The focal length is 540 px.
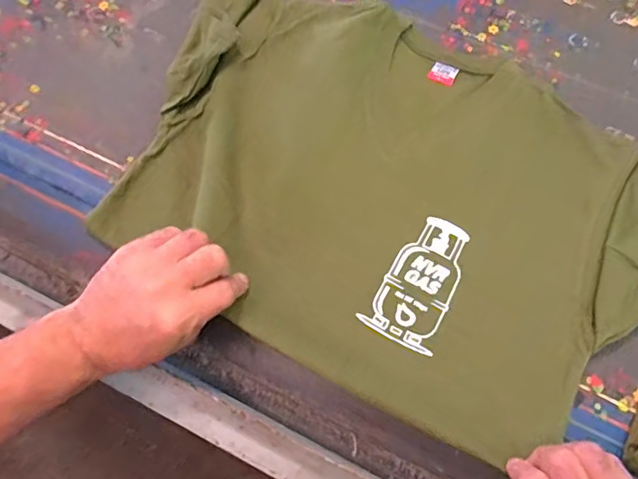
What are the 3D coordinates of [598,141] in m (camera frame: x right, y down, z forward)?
(0.283, -0.099, 0.516)

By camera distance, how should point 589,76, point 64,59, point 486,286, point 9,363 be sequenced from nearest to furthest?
point 9,363 < point 486,286 < point 589,76 < point 64,59

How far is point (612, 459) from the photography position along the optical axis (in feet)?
1.264

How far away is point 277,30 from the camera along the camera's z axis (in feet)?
2.020

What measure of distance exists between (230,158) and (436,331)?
0.272 m

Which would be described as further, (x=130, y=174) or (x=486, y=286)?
(x=130, y=174)

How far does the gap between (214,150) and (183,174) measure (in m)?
0.044

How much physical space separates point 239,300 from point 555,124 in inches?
14.17

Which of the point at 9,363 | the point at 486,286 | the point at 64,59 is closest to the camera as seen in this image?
the point at 9,363

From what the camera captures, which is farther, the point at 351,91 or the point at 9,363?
the point at 351,91

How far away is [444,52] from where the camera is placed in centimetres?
58.8

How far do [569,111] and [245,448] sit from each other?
455mm

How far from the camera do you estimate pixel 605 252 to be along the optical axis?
48.2 centimetres

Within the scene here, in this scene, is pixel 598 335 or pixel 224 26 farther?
pixel 224 26

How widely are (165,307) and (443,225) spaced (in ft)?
0.877

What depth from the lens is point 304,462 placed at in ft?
1.607

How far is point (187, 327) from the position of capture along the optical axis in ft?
1.439

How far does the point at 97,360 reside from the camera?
1.435ft

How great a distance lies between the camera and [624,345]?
1.556 ft

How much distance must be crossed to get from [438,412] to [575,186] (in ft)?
0.838

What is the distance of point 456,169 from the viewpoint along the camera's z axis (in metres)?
0.547

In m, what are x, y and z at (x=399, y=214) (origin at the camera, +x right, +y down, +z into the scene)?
(0.082, -0.026, 0.543)

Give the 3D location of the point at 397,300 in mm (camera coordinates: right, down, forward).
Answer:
(76, 57, 514)
